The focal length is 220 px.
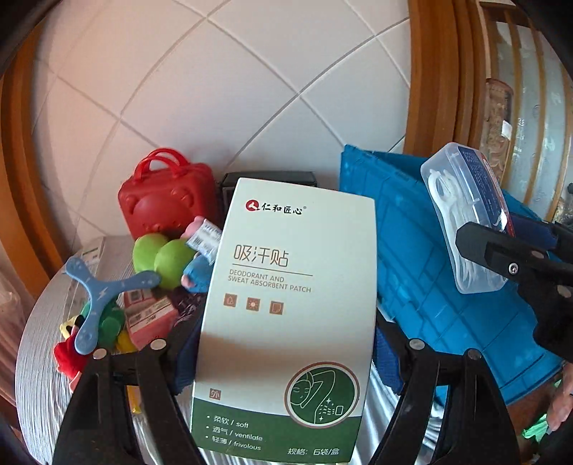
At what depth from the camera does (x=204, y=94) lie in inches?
20.48

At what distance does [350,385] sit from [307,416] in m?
0.024

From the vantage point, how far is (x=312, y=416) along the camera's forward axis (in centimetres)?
7.5

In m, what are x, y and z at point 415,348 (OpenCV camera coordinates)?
(0.054, 0.044, 0.072)

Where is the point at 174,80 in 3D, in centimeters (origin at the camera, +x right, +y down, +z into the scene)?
(-33.1, -48.5, 46.5)

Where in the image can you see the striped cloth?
(39, 343)

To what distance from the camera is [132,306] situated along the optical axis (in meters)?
0.377

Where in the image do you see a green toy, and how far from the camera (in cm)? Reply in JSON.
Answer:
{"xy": [161, 254], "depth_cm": 45.2}

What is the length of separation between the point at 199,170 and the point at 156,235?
0.205m

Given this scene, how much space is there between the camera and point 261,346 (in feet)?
0.290

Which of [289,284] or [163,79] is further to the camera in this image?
[163,79]

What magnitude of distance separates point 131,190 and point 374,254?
609 millimetres

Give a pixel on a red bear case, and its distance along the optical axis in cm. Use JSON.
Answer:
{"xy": [165, 200], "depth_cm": 50.1}

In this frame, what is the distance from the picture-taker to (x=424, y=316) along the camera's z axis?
0.857 ft

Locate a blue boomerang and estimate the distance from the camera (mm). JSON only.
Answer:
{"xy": [104, 297], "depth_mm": 318}

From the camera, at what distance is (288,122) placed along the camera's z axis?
2.112 feet

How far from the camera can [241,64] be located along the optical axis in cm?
49.3

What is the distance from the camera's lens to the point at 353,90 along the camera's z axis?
0.612 m

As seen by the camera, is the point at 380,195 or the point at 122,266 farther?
the point at 122,266

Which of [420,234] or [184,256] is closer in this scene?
[420,234]
